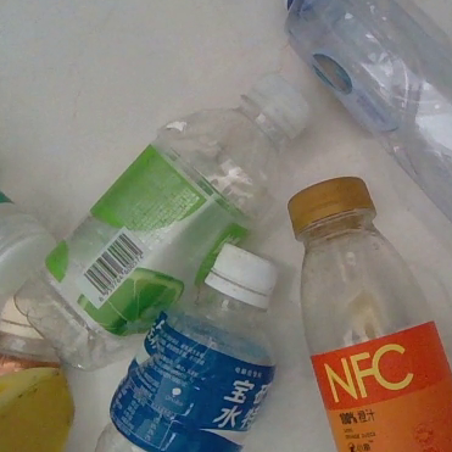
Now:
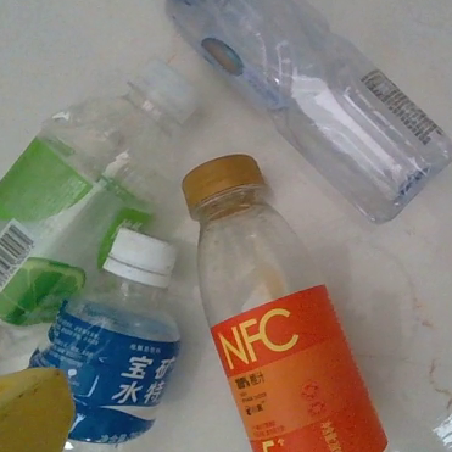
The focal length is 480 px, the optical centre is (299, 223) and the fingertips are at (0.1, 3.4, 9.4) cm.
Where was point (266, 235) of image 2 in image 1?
[376, 264]
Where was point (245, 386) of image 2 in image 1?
[351, 422]
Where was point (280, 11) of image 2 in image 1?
[405, 32]
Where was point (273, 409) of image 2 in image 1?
[382, 451]
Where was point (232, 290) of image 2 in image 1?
[338, 318]
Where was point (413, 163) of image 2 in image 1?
out of view
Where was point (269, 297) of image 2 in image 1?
[381, 331]
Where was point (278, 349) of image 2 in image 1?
[391, 387]
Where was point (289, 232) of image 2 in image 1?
[399, 262]
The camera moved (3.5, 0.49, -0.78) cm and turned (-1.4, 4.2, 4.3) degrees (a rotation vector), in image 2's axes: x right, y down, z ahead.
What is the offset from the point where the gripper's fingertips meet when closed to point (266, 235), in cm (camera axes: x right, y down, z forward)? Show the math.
In image 1: (376, 264)
Lens distortion: small
Without the rotation = (376, 264) rotated by (1.4, -4.2, -4.3) degrees = (343, 247)
Disparity in x = 343 - 266 = 77 px
Pixels from centre = 343 - 299 = 44 px
Depth = (focal length * move right - pixels from centre * move ahead) / disparity = (480 * 3.5 - 44 * (-0.78)) / 77 = (1680 - (-34.32)) / 77 = 1714.32 / 77 = 22.3 cm
Right of the camera = (x - centre x) * depth / focal length = (266 - 299) * 22.3 / 480 = -1.5 cm
Down from the camera = (y - centre y) * depth / focal length = (235 - 223) * 22.3 / 480 = 0.6 cm
Offset = (right, down, depth) - fingertips = (-1.5, 0.6, 22.3) - (0.1, 3.4, 9.4) = (-1.6, -2.8, 12.9) cm
Between the fingers? no
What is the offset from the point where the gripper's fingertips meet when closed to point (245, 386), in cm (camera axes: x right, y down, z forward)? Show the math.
In image 1: (351, 422)
Lens distortion: small
Without the rotation = (351, 422) rotated by (1.4, -4.2, -4.3) degrees = (329, 404)
Disparity in x = 329 - 245 = 84 px
Pixels from centre = 329 - 299 = 30 px
Depth = (focal length * move right - pixels from centre * move ahead) / disparity = (480 * 3.5 - 30 * (-0.78)) / 84 = (1680 - (-23.4)) / 84 = 1703.4 / 84 = 20.3 cm
Right of the camera = (x - centre x) * depth / focal length = (245 - 299) * 20.3 / 480 = -2.3 cm
Down from the camera = (y - centre y) * depth / focal length = (386 - 223) * 20.3 / 480 = 6.9 cm
Offset = (right, down, depth) - fingertips = (-2.3, 6.9, 20.3) - (0.1, 3.4, 9.4) = (-2.4, 3.5, 10.9) cm
Between the fingers? no
